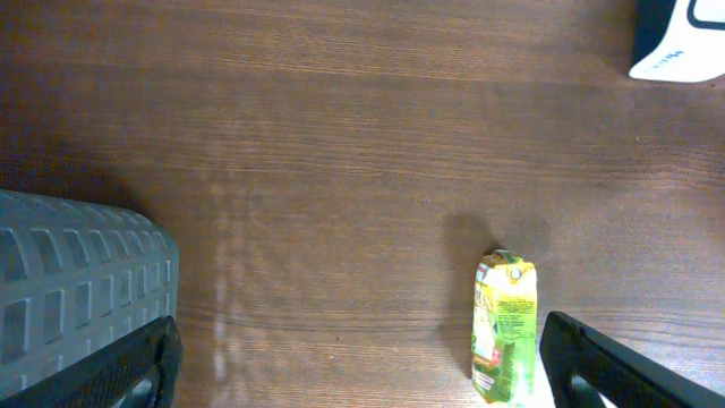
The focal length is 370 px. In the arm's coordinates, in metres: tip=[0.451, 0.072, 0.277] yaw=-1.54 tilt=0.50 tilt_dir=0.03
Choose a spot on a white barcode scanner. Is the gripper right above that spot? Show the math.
White barcode scanner: pixel (677, 56)
Where the gripper would land: (362, 249)
Error right in the picture ≈ 0.296 m
Error up in the picture ≈ 0.190 m
Picture right, in the arm's axes = (cos(yaw), sin(yaw)) = (cos(-1.54), sin(-1.54)) = (0.031, -1.000)
Picture up, in the arm's axes = (-sin(yaw), cos(yaw)) = (1.000, 0.031)
Move = error right × picture right + error up × picture up = 0.296 × (0.031, -1.000) + 0.190 × (1.000, 0.031) = (0.199, -0.290) m
New position = tip + move = (0.451, 0.072) + (0.199, -0.290) = (0.650, -0.218) m
Length of the move = √(0.199² + (-0.290)²) = 0.352 m
Lined up (within 0.02 m)? 0.352 ≥ 0.02, so no
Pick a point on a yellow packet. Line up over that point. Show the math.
Yellow packet: pixel (504, 304)
Where the gripper would land: (362, 249)
Error right in the picture ≈ 0.127 m
Error up in the picture ≈ -0.042 m
Picture right, in the arm's axes = (cos(yaw), sin(yaw)) = (cos(-1.54), sin(-1.54)) = (0.031, -1.000)
Picture up, in the arm's axes = (-sin(yaw), cos(yaw)) = (1.000, 0.031)
Move = error right × picture right + error up × picture up = 0.127 × (0.031, -1.000) + (-0.042) × (1.000, 0.031) = (-0.038, -0.128) m
New position = tip + move = (0.451, 0.072) + (-0.038, -0.128) = (0.413, -0.056) m
Length of the move = √((-0.038)² + (-0.128)²) = 0.134 m
Lined up before the move (within 0.02 m)? 0.134 ≥ 0.02, so no
